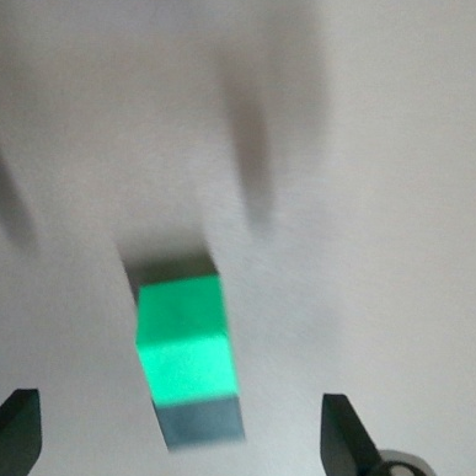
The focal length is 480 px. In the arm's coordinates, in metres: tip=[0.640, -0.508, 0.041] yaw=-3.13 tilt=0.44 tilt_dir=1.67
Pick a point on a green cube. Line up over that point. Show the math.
Green cube: pixel (185, 351)
Spot straight below the gripper: (181, 405)
Gap right in the image: about 0.002 m
Gap up in the image: about 0.027 m
Image right, in the arm's axes = (cos(yaw), sin(yaw)) = (cos(-3.13), sin(-3.13)) = (-1.000, -0.012)
Image up, in the arm's axes = (-sin(yaw), cos(yaw)) = (0.012, -1.000)
Move = gap right * image right + gap up * image up = 0.002 * (-1.000, -0.012) + 0.027 * (0.012, -1.000) = (-0.002, -0.027) m
Target = tip + move = (0.640, -0.508) + (-0.002, -0.027) = (0.638, -0.535) m
Length of the move = sqrt((-0.002)^2 + (-0.027)^2) = 0.027 m
Lined up to begin with (within 0.02 m)? 0.027 >= 0.02, so no
